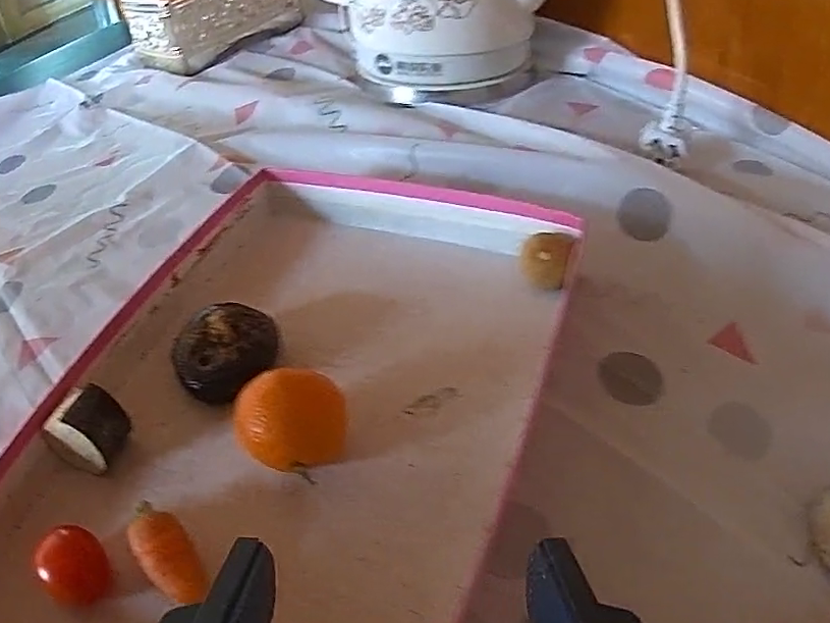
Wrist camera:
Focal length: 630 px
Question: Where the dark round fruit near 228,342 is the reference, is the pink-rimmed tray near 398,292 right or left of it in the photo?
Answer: right

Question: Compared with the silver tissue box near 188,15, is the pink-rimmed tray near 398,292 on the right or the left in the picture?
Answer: right

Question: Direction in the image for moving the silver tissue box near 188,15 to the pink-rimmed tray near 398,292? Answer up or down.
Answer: down

